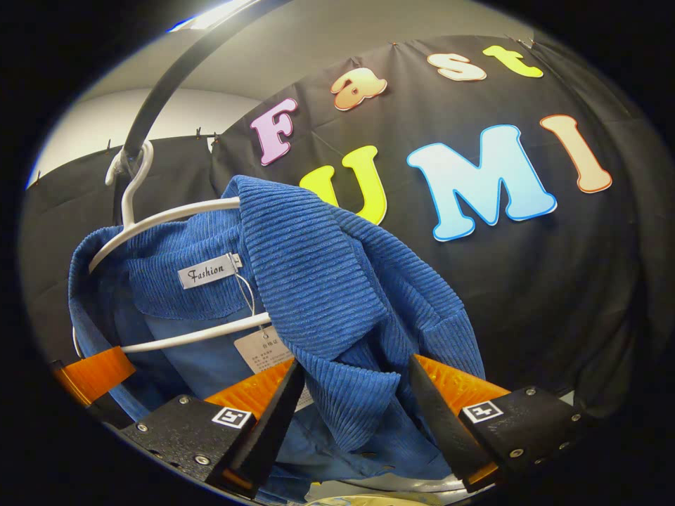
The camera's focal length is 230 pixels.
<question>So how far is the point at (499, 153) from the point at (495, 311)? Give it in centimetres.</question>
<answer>Approx. 49.0 centimetres</answer>
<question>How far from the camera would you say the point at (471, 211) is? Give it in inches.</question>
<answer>Approx. 19.7 inches</answer>
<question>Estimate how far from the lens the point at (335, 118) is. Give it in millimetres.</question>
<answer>Approx. 687 millimetres</answer>
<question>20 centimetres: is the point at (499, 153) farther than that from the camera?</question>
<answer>Yes</answer>
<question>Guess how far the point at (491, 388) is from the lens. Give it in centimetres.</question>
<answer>Approx. 7.0 centimetres</answer>
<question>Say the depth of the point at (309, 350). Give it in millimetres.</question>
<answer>Approx. 109 millimetres</answer>
